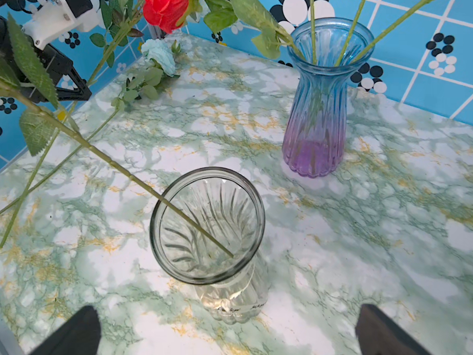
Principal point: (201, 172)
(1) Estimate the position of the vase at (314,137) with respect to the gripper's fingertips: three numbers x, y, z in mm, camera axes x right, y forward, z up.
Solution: (139, 308, 91)
